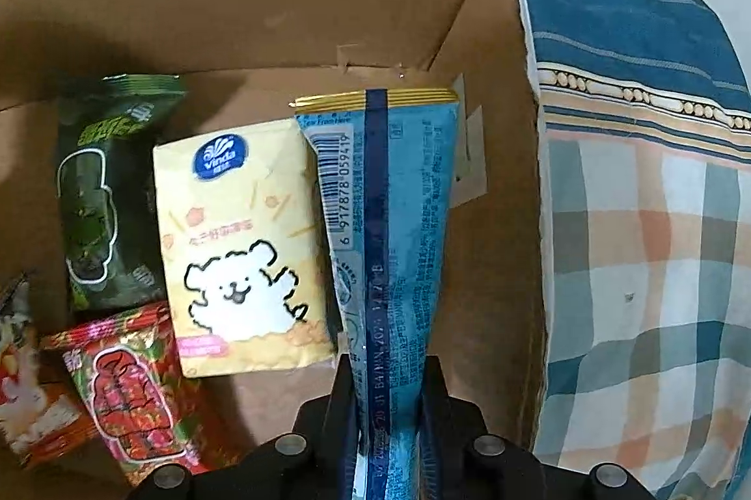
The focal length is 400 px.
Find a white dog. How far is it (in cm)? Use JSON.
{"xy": [244, 296], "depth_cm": 13.7}
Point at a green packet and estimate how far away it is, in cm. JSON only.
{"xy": [105, 200], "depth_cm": 13.5}
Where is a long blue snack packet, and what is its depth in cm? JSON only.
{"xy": [390, 227], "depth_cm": 9.0}
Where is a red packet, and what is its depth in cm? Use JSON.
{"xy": [129, 396], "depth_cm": 14.5}
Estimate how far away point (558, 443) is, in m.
0.200
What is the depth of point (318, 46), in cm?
16.1
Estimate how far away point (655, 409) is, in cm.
20.9
